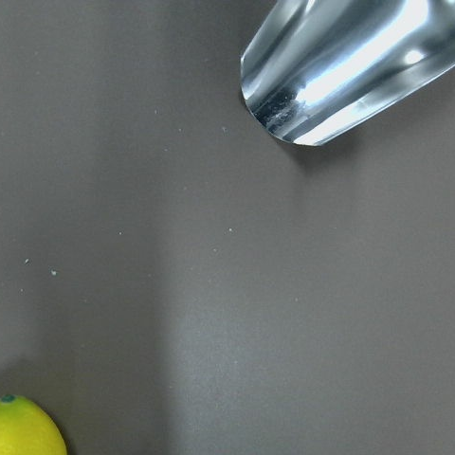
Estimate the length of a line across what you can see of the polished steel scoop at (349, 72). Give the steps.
Real span ≈ 11.0 cm
Endpoints: (241, 72), (444, 72)
Span in pixels = 444 - 241 = 203 px
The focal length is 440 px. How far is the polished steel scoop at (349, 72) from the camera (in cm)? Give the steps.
Depth = focal length · real span / span in pixels = 440 · 11.0 / 203 = 23.8 cm
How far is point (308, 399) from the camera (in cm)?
29.2
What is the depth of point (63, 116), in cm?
28.0
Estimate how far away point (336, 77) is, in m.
0.25
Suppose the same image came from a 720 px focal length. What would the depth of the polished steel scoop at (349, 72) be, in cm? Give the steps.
Depth = focal length · real span / span in pixels = 720 · 11.0 / 203 = 39.0 cm
